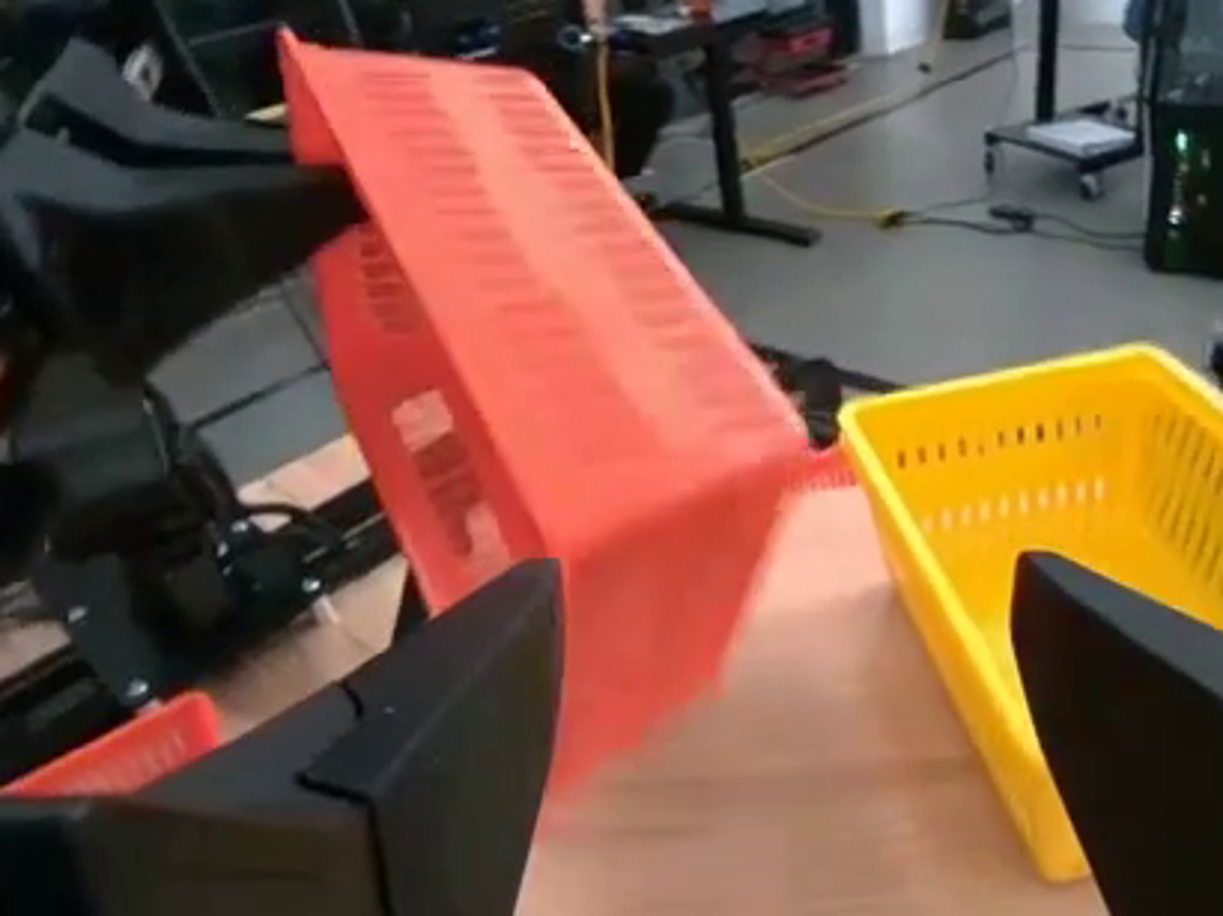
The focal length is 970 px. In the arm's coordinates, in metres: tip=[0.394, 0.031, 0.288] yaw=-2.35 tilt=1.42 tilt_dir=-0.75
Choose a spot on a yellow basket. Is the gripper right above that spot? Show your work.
Yellow basket: pixel (1167, 562)
Going straight down, the gripper lands: below the picture
Gap right in the picture ≈ 0.116 m
Gap up in the picture ≈ 0.168 m
Picture right, in the arm's axes = (cos(yaw), sin(yaw)) = (cos(-2.35), sin(-2.35)) = (-0.703, -0.711)
Picture up, in the arm's axes = (-sin(yaw), cos(yaw)) = (0.711, -0.703)
Move = gap right · picture right + gap up · picture up = 0.116 · (-0.703, -0.711) + 0.168 · (0.711, -0.703) = (0.038, -0.201) m
Goal = tip + move = (0.394, 0.031) + (0.038, -0.201) = (0.432, -0.170) m
Distance to move = √(0.038² + (-0.201)²) = 0.205 m
Lined up (within 0.02 m)? 0.205 ≥ 0.02, so no
